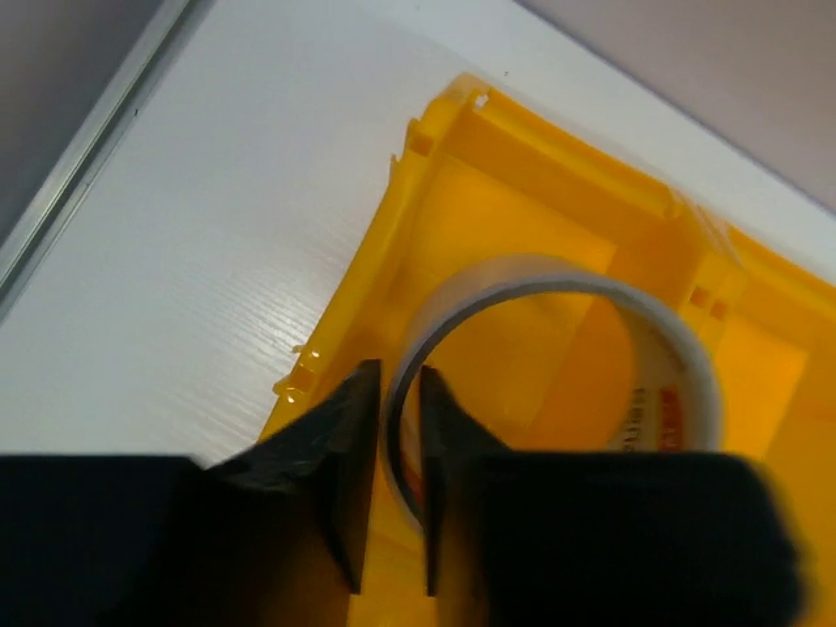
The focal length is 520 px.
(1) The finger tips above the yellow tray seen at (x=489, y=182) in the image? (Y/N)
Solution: N
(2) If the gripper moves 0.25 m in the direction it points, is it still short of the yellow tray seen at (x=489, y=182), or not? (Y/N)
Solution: N
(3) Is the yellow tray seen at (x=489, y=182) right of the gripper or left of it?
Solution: right
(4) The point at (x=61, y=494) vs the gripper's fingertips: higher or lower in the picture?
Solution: lower
